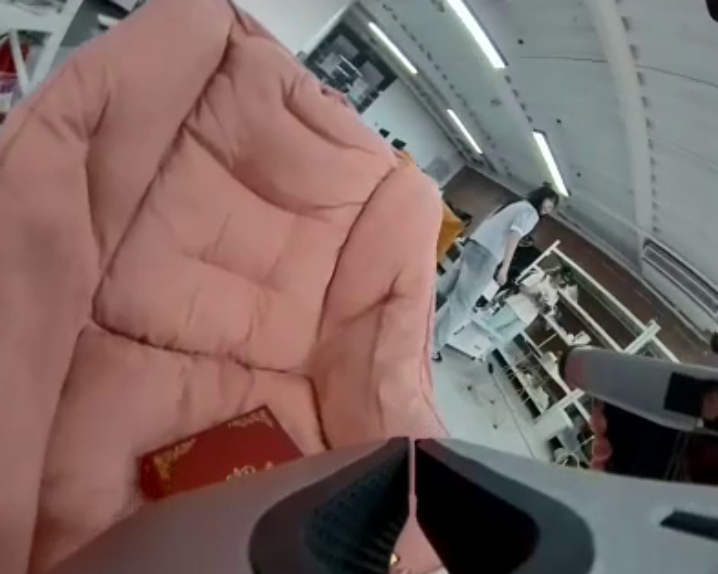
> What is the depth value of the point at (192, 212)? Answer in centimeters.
37.7
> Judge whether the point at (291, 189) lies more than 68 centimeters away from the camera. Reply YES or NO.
NO
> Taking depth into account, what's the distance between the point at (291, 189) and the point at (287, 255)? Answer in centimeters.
10.9
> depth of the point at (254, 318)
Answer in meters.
0.446
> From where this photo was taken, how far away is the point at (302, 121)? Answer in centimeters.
41.9
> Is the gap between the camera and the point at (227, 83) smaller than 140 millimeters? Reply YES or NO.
NO
